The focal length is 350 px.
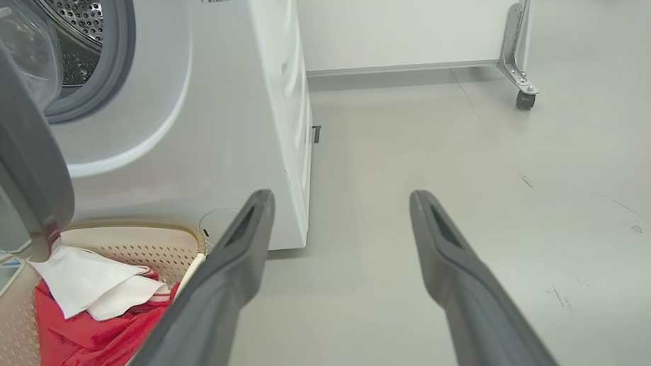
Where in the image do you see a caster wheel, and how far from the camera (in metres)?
(523, 99), 0.870 metres

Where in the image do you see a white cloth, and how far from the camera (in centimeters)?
(80,279), 46.9 centimeters

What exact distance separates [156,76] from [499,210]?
1.933 ft

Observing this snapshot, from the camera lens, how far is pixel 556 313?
0.483 metres

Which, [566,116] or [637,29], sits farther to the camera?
[637,29]

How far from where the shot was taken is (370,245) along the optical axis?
60.1 centimetres

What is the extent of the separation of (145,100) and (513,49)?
0.932 m

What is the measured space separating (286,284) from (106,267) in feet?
0.839

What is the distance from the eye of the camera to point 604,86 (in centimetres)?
93.5

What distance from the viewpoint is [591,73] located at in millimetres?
998

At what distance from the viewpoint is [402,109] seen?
0.934m

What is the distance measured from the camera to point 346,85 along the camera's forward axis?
1.072 m

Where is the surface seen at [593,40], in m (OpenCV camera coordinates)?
(0.949, -0.503, 1.181)

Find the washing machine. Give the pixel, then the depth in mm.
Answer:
[230, 92], 377 mm

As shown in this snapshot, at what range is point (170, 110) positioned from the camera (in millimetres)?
409

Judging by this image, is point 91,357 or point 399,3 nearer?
point 91,357

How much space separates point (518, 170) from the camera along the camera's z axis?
712 mm

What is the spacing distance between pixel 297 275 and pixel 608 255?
0.493 metres

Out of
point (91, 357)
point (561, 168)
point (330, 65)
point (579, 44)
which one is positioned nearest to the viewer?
point (91, 357)

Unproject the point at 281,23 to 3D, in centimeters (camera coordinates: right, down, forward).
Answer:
(-6.2, -22.6, 48.1)
